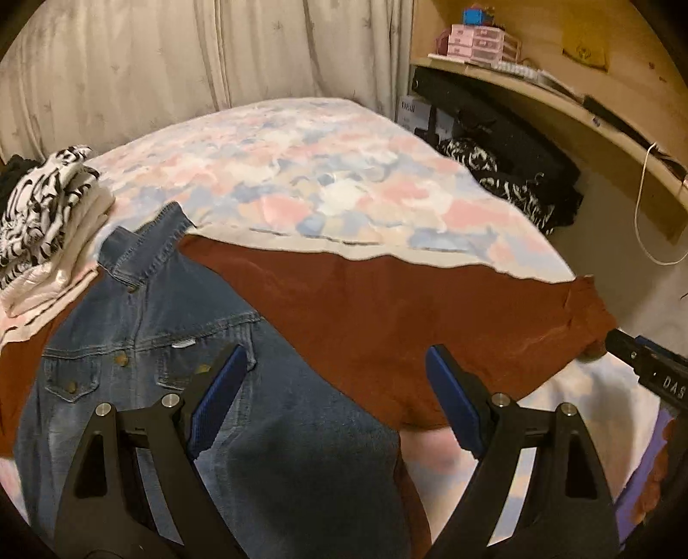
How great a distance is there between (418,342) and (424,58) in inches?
51.74

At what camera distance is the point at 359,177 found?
0.517 metres

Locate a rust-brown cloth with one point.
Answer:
(409, 318)

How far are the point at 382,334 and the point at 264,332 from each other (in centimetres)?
12.0

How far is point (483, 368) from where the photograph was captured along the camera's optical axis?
0.772ft

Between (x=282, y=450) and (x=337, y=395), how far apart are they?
69 millimetres

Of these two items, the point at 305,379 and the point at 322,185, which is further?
the point at 322,185

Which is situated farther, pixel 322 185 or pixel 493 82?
pixel 493 82

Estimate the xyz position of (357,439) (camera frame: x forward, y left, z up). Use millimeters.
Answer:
(185, -16, -133)

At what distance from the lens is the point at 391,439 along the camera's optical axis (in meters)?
0.184

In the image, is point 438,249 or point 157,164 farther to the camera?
point 157,164

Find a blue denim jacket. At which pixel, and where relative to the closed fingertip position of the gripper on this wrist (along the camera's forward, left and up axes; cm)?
(181, 366), offset (9.7, 15.9, -6.0)

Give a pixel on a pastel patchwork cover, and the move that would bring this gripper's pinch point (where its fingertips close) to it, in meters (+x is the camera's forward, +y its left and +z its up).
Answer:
[301, 172], offset (0.399, 0.075, 0.245)

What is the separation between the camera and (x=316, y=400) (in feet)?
0.696

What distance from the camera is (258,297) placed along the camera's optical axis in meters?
0.288

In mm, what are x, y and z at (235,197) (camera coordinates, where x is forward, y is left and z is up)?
(462, 191, 143)

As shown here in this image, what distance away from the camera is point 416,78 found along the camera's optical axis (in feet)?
3.328

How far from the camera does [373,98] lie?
45.18 inches

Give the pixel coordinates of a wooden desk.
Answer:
(559, 108)

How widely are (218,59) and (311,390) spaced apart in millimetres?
1428

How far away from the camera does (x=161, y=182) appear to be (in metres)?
0.524
